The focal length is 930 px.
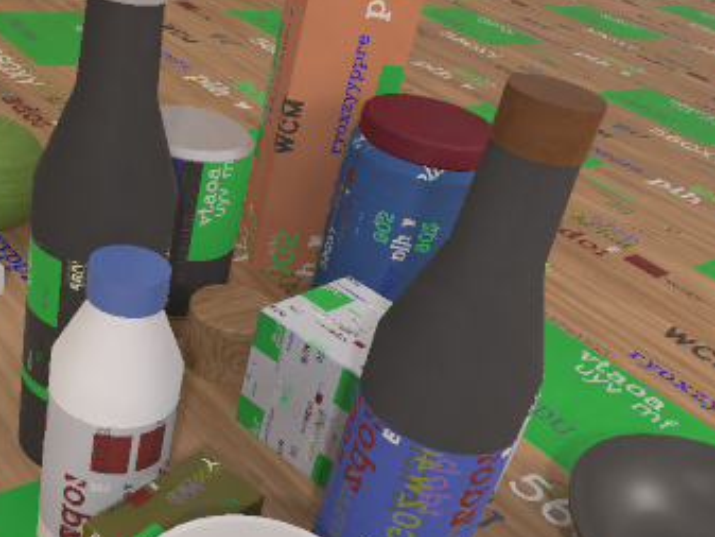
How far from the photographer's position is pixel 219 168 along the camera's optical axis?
20.13 inches

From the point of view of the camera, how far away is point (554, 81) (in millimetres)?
299

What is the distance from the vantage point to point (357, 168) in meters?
0.542

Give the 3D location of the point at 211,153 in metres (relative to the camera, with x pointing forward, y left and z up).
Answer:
(0.507, 0.080, 0.062)

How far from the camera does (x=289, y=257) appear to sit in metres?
0.633

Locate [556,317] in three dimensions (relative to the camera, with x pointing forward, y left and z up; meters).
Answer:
(0.681, -0.140, -0.035)

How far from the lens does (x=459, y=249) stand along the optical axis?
0.305 m

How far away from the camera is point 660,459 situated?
19.91 inches

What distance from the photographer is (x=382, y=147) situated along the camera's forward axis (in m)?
0.529

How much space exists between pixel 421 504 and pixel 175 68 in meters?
0.728

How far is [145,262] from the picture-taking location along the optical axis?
334 mm

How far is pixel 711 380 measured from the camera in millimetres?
654

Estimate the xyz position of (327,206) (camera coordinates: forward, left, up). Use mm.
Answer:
(620, 20, 40)
